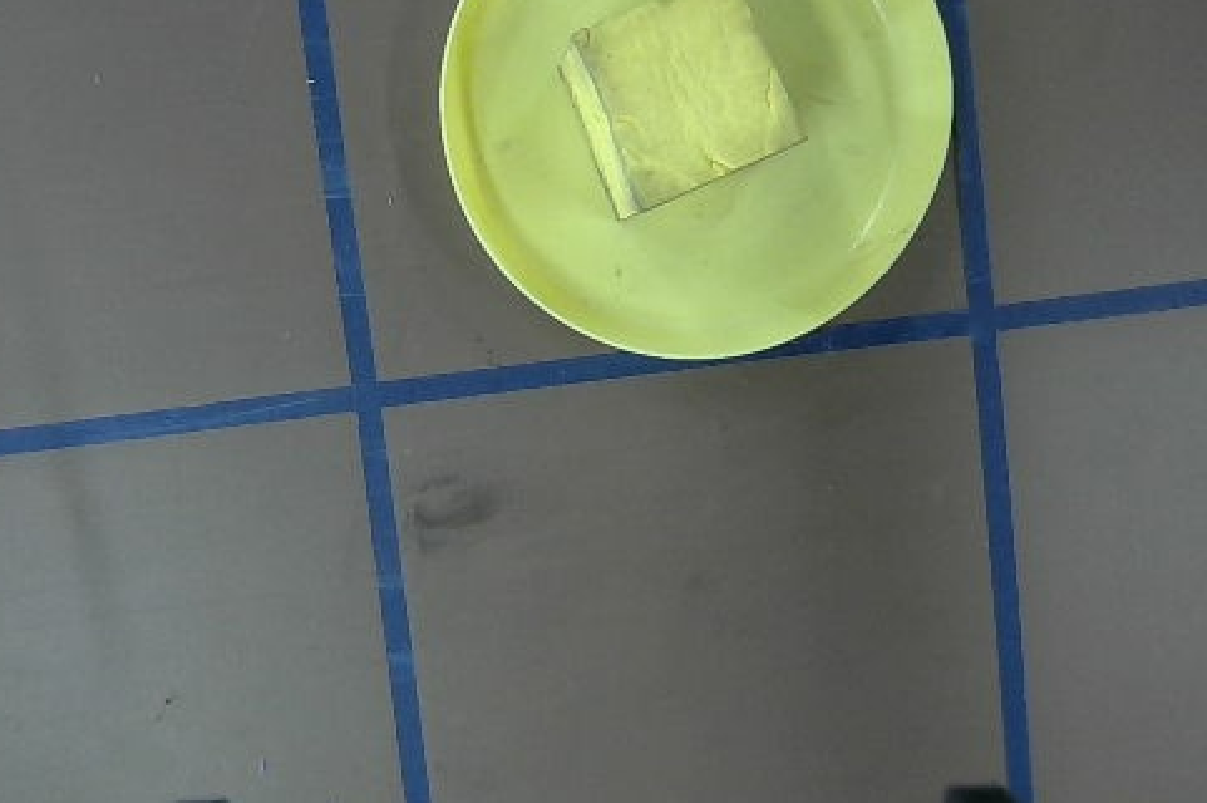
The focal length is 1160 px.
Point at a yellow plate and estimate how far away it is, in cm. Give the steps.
Pixel: (741, 264)
Edge pixels: (440, 99), (949, 99)
Apparent size = 949 - 440 = 509 px
True size: about 18.6 cm
Depth = focal length * true size / apparent size = 1160 * 18.6 / 509 = 42.4 cm
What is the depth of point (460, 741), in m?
0.459
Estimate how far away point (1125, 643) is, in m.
0.458
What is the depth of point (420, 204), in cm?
44.0
